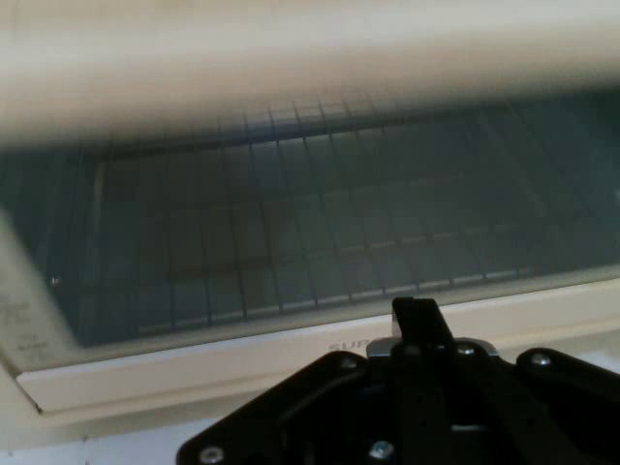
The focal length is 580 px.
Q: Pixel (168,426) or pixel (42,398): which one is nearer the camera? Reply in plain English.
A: It's pixel (42,398).
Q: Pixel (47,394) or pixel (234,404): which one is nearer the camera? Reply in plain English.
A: It's pixel (47,394).
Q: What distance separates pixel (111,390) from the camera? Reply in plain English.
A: The camera is 34.5 cm from pixel (111,390).
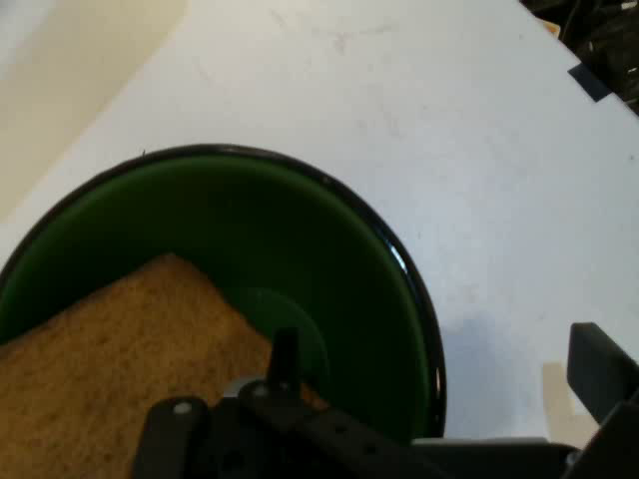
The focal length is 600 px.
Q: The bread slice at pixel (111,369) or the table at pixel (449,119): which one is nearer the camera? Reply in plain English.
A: It's the bread slice.
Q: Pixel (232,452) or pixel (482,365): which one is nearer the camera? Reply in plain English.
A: It's pixel (232,452).
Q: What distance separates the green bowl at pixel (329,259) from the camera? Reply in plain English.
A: The camera is 21.7 cm from the green bowl at pixel (329,259).
